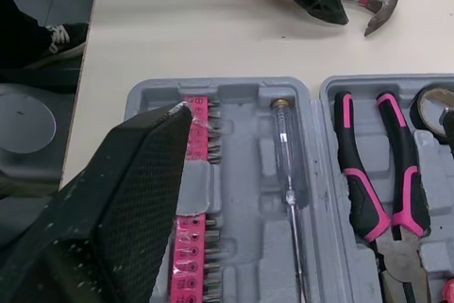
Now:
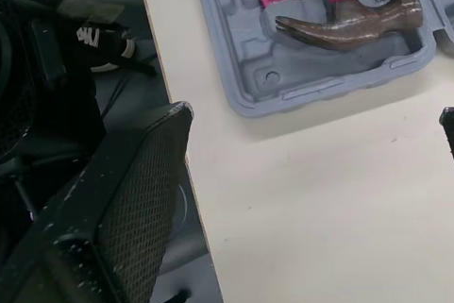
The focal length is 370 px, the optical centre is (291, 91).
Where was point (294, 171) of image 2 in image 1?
out of view
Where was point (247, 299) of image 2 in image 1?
out of view
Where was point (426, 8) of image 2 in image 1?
out of view
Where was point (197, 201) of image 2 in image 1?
out of view
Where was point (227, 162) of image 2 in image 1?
out of view
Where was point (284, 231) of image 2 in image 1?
out of view
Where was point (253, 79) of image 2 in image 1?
out of view
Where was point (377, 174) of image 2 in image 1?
out of view
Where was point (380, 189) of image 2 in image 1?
out of view
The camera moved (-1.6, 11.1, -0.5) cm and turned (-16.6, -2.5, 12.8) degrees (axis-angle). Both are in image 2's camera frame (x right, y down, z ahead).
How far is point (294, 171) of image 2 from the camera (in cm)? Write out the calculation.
Match in image 1: out of view, so can't triangulate
Estimated depth ≈ 20.8 cm
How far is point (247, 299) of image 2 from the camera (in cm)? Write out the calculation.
Match in image 1: out of view, so can't triangulate
Estimated depth ≈ 19.3 cm
